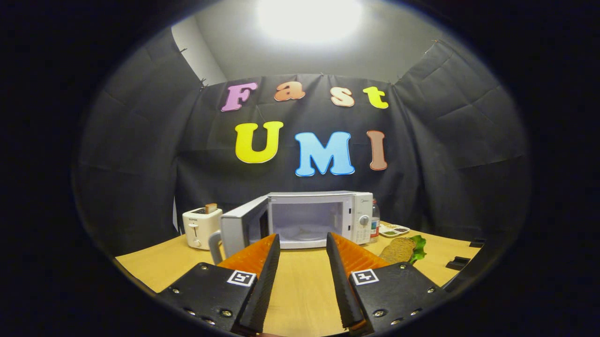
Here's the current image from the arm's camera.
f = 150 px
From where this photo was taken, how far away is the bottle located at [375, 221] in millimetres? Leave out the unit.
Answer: 540
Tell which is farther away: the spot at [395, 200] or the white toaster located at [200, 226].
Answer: spot at [395, 200]
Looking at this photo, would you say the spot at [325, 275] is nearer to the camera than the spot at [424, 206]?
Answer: Yes
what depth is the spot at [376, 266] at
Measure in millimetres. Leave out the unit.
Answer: 77
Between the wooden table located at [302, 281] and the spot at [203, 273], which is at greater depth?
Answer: wooden table located at [302, 281]
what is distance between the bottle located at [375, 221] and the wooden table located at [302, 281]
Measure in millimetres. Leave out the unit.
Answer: 383
